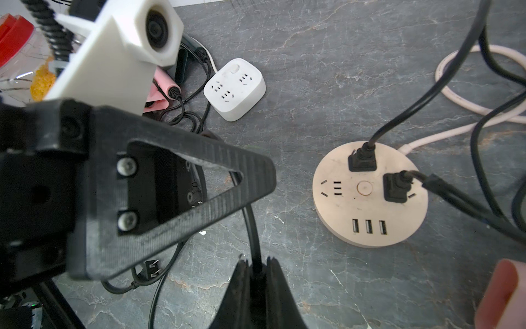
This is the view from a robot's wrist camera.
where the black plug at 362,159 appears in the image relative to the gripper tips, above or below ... Above
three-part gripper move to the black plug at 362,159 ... 11 centimetres right / 1 centimetre up / 11 centimetres forward
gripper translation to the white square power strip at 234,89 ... 4 centimetres left / 5 centimetres up / 28 centimetres forward
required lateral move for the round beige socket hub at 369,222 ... Right
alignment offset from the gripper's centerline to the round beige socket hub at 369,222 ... 11 centimetres right / 4 centimetres down
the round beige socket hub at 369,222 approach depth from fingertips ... 8 centimetres
